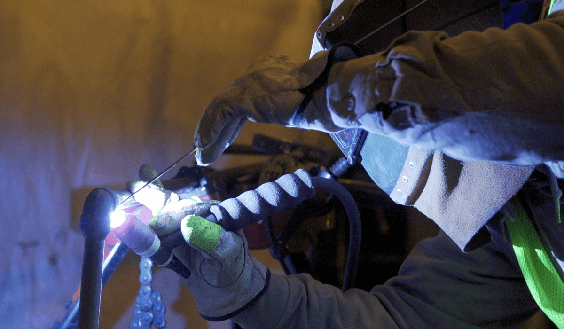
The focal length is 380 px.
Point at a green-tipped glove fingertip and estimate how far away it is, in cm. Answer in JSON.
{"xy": [200, 232], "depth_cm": 43.8}
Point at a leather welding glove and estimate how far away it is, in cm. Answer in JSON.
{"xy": [268, 100], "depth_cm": 42.2}
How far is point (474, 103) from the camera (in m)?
0.330
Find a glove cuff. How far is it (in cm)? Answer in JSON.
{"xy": [244, 306], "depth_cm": 52.4}
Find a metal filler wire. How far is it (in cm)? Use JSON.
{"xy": [160, 175], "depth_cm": 48.1}
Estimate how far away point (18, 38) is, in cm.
65.8
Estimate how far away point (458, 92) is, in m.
0.331
